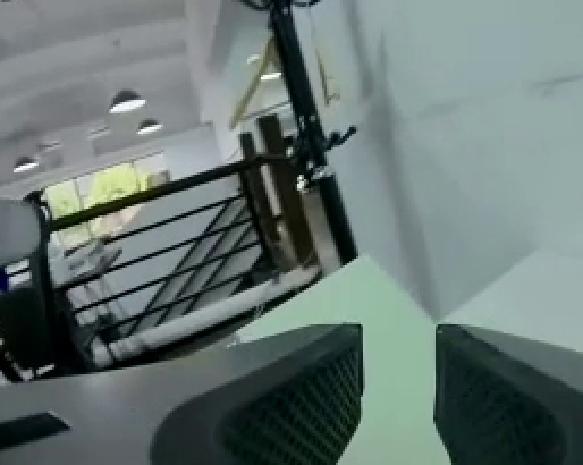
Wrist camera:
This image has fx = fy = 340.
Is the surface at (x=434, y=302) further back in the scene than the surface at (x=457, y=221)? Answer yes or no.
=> yes
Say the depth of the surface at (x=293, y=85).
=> 71.6 cm
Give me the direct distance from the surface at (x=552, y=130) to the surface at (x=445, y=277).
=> 51.7 cm
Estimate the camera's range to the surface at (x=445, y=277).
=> 83.9 cm
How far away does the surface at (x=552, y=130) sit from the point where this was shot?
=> 40.1 cm
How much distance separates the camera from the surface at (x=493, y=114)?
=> 50.1 cm
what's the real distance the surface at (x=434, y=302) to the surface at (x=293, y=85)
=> 70.9 cm
